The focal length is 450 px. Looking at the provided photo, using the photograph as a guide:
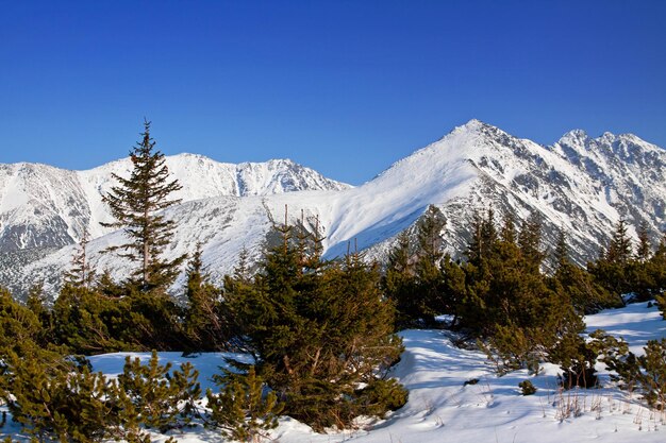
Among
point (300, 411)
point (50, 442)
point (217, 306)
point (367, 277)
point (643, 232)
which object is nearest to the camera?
point (50, 442)

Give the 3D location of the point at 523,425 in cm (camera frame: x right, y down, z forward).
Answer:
(272, 291, 646)

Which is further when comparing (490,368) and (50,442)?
(490,368)

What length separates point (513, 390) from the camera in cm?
813

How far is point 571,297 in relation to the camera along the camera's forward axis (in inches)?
570

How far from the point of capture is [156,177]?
79.7 feet

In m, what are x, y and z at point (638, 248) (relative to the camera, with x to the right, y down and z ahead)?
(35.31, 3.07, 52.41)

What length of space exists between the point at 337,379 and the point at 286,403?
3.68 feet

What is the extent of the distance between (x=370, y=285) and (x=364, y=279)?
0.19 metres

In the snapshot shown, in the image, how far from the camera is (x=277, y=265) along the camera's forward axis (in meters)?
8.84

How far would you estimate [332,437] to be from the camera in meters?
7.86

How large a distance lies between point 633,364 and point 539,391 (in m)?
1.52

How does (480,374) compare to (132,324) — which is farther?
(132,324)

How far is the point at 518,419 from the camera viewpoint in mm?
6758

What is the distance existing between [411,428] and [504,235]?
23.5 m

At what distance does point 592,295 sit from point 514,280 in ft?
18.6

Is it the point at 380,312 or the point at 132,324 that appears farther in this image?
the point at 132,324

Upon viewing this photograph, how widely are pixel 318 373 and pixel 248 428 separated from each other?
7.01 feet

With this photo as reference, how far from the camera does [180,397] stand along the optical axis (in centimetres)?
721

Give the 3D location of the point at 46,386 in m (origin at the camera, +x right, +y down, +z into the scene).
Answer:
(-4.15, 2.39, 6.58)

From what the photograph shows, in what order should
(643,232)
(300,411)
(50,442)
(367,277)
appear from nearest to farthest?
1. (50,442)
2. (300,411)
3. (367,277)
4. (643,232)

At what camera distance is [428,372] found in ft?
32.7

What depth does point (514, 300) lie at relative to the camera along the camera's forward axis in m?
10.8
